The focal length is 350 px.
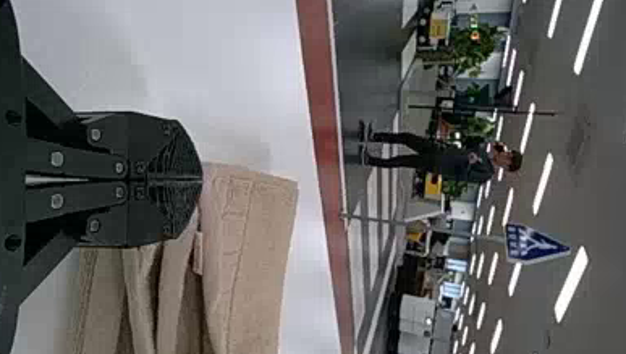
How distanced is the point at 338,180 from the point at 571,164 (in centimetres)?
385.5

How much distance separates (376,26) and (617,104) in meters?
2.889

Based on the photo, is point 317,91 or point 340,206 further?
point 340,206

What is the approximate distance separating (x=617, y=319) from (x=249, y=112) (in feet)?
14.770

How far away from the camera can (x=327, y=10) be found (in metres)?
2.702

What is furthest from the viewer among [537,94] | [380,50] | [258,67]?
[537,94]

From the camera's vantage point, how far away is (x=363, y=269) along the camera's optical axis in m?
5.066

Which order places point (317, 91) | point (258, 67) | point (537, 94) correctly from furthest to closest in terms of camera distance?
point (537, 94)
point (317, 91)
point (258, 67)

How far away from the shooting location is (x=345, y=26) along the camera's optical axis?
3.137 m

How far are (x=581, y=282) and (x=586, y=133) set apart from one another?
1.978 m

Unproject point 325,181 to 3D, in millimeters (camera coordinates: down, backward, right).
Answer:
(43, -3080, 114)

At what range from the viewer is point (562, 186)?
5.334m

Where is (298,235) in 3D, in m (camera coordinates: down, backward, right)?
(0.082, -0.491, -0.020)

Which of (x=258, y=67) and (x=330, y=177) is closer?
(x=258, y=67)

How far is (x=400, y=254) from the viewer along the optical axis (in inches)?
344.17

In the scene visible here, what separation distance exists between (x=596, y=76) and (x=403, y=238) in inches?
205.48

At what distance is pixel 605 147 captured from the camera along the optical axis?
401.9 centimetres

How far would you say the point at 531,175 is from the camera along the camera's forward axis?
23.776 feet

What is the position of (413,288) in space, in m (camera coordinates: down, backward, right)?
(2.894, -8.986, 2.598)

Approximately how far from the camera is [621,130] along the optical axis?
145.71 inches

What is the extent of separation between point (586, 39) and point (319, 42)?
15.349 ft

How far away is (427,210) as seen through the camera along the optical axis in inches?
292.74

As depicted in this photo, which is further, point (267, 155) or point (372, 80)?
point (372, 80)
